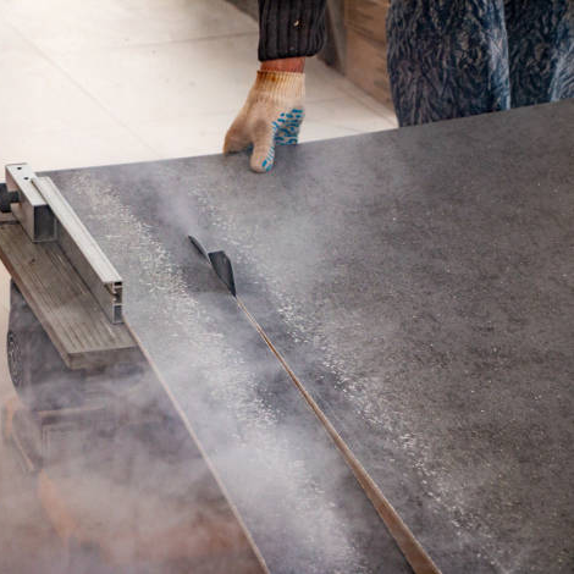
[INFO] the white knit glove at pixel (268, 117)_width: 0.1 metres.
[INFO] the white knit glove at pixel (268, 117) depth: 2.2 metres.
